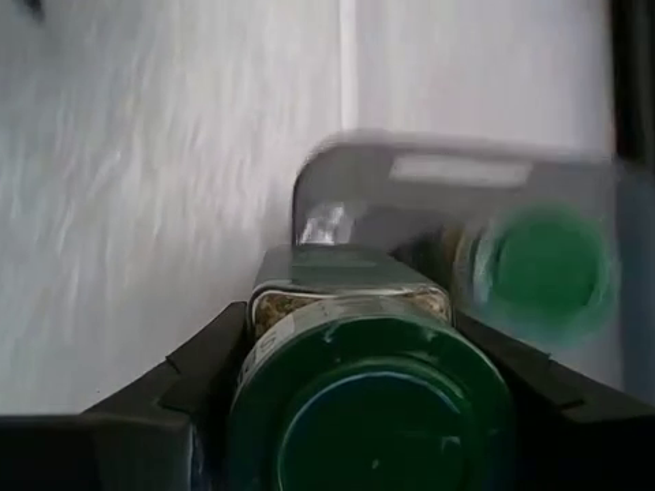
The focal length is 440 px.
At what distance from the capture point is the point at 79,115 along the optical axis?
0.221 meters

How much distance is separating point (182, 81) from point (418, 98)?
0.129m

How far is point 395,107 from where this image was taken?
24.8 centimetres

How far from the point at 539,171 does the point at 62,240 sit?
25.6 centimetres

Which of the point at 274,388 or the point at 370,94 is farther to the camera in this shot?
the point at 370,94

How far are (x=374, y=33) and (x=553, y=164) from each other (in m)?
0.123

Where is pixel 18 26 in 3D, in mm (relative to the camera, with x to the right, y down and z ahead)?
(-162, -115, 220)

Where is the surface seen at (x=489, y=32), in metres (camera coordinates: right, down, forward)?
(0.092, -0.123, 0.260)

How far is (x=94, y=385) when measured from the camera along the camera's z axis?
0.212m

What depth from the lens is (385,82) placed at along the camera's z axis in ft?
0.814

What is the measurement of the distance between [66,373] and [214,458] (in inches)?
7.01

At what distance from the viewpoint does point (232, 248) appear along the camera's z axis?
0.227 metres

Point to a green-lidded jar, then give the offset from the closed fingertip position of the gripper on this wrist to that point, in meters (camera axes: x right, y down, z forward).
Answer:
(367,408), offset (0.003, 0.004, -0.045)

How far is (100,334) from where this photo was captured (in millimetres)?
214

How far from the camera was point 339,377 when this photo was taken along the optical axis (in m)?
0.064

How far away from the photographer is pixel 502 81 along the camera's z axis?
0.848 feet

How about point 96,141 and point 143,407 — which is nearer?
point 143,407

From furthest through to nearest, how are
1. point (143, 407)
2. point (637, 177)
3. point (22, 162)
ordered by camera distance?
point (637, 177) → point (22, 162) → point (143, 407)
